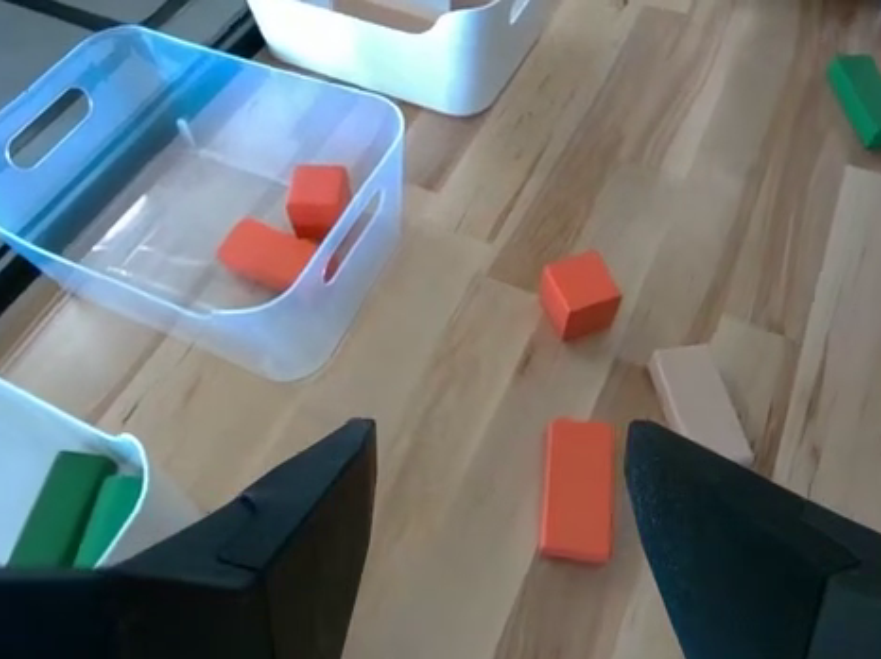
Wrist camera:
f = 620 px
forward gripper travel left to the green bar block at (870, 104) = 12.5 inches
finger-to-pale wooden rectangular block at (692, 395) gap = 8.2 inches
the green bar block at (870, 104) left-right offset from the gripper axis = 9.9 inches to the right
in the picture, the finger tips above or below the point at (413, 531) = Above
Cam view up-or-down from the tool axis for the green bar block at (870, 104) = Up
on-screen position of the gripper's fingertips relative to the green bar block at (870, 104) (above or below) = Below
